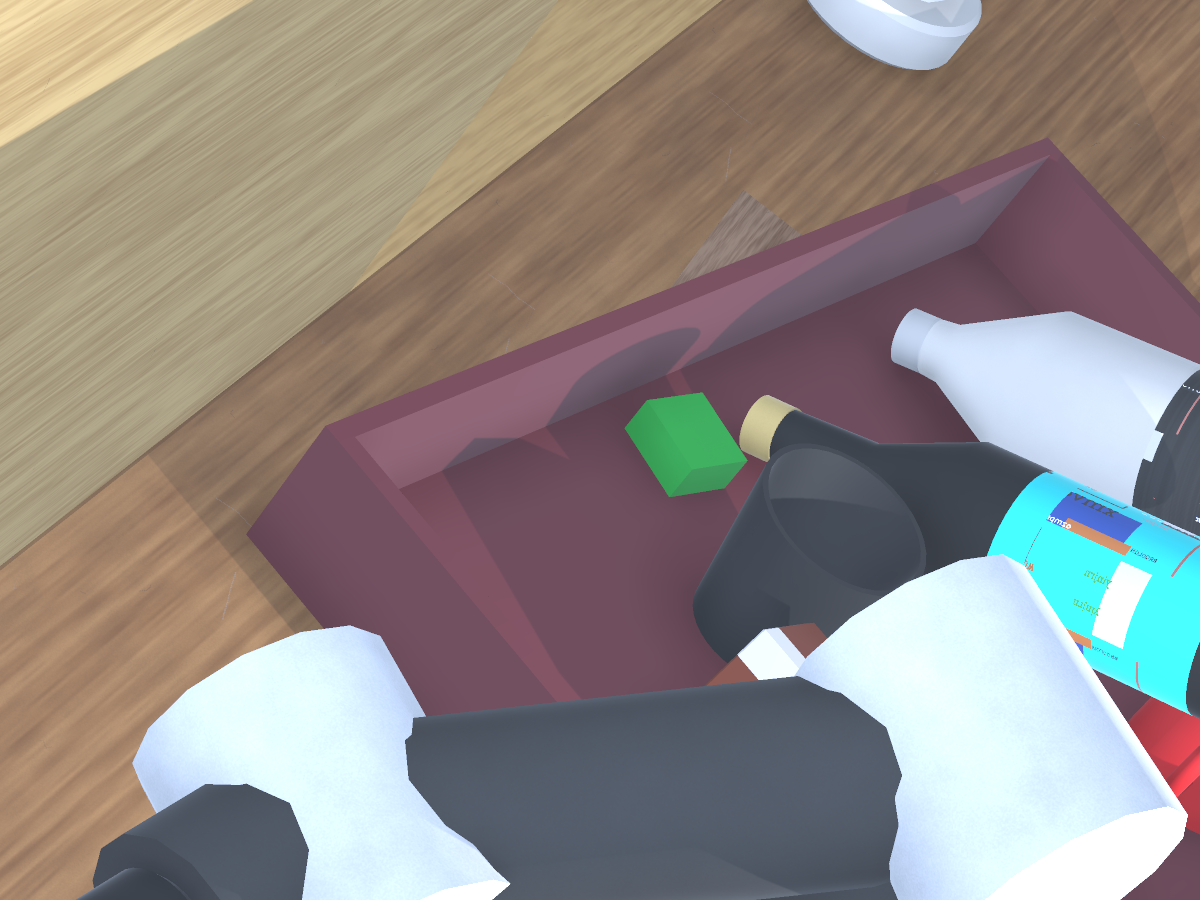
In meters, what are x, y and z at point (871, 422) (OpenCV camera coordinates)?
(0.137, -0.014, 2.048)

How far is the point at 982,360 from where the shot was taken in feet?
6.685

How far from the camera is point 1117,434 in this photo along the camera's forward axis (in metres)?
1.992

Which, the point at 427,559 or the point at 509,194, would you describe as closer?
the point at 427,559

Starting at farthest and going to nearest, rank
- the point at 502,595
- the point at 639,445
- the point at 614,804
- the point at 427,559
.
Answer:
the point at 639,445
the point at 502,595
the point at 427,559
the point at 614,804

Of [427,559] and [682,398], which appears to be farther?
[682,398]

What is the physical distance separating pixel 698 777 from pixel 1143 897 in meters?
0.688

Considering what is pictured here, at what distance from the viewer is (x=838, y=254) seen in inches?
79.79

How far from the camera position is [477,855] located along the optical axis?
50.03 inches

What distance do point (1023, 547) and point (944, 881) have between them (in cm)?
61.9

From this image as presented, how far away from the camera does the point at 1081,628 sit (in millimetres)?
1856

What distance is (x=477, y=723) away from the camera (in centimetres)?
129.3

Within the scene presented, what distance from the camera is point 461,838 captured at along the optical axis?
1272 mm

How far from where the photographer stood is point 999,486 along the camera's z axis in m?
1.883

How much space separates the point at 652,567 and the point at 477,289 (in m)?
0.172

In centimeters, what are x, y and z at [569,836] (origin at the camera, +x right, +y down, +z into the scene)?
(-1.0, 12.1, 127.3)

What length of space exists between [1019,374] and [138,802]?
0.581m
